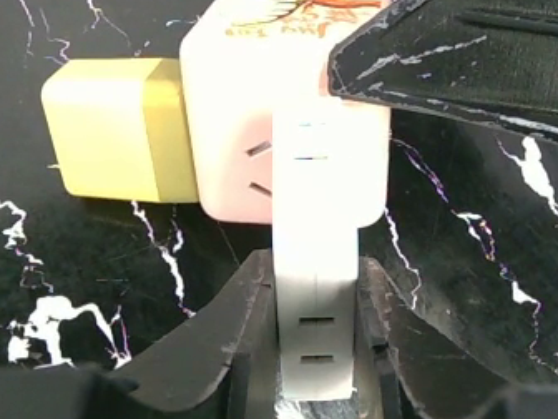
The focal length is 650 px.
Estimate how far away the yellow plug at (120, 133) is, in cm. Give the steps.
Physical size ~ 4.2 cm
Endpoints: (120, 59), (120, 200)
Size in the image = 200 - 59 = 141 px
Depth = focal length * physical size / size in the image = 650 * 4.2 / 141 = 19.4 cm
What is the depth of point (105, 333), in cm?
21.2
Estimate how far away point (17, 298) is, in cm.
20.9
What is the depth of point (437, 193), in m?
0.253
